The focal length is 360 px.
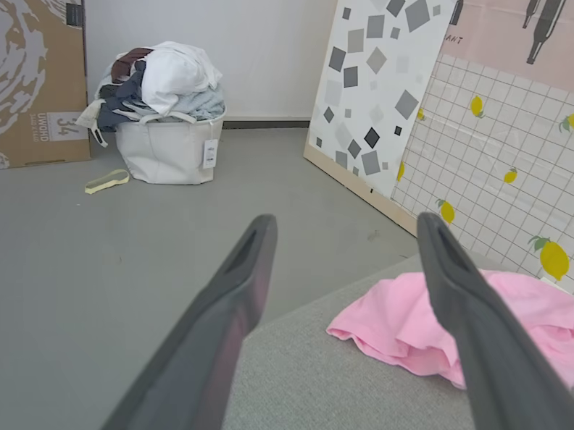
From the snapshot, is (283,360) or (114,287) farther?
(114,287)

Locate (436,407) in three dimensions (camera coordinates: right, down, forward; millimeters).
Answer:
(135, 174, 306)

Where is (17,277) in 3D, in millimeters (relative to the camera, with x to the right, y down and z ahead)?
(-622, 145, 889)

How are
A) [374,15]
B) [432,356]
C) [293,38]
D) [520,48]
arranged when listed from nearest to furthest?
[432,356] < [520,48] < [374,15] < [293,38]

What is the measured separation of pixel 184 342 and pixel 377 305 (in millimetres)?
330

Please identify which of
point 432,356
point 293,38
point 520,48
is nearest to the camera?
point 432,356

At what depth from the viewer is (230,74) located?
1696 millimetres

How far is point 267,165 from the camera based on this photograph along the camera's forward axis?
1.613m

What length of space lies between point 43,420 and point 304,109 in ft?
5.805

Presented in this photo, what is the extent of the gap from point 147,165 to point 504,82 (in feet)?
3.880

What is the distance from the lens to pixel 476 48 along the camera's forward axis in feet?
3.054

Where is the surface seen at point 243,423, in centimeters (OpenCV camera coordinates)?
(-3.4, 16.7, 29.1)

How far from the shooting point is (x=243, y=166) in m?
1.576

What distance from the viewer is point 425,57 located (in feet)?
3.488

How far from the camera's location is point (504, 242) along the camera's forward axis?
972 millimetres

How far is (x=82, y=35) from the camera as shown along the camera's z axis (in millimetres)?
1148

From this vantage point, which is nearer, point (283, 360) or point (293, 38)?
point (283, 360)

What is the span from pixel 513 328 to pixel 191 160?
4.255 feet

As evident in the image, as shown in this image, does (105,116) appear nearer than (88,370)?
No

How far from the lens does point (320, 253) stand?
1122 millimetres

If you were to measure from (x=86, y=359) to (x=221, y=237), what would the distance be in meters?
0.484

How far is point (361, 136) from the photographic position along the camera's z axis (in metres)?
1.360

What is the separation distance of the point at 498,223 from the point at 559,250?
0.568 ft
